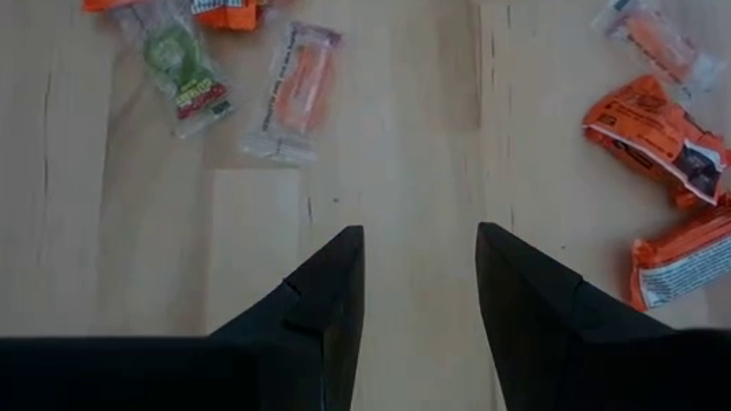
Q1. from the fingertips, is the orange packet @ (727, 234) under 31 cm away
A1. Yes.

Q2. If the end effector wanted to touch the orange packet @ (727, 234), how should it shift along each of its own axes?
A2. Right 16.3 cm, then down 5.0 cm, then forward 9.3 cm.

